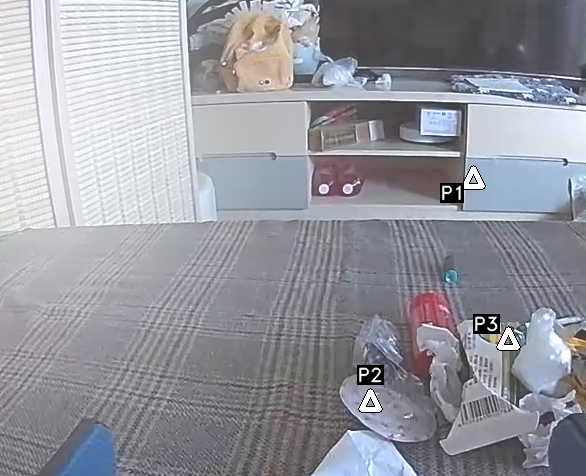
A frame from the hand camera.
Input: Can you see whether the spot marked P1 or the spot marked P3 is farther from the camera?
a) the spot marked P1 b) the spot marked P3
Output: a)
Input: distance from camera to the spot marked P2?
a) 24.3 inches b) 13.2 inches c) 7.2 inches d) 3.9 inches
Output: b)
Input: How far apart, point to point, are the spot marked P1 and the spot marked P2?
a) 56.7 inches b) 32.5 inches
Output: a)
